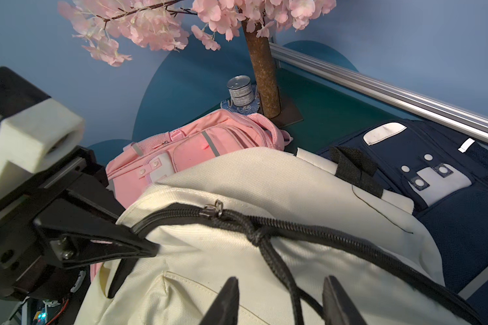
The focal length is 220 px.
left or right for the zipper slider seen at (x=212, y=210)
left
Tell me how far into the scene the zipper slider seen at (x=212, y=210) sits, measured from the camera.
6.5 inches
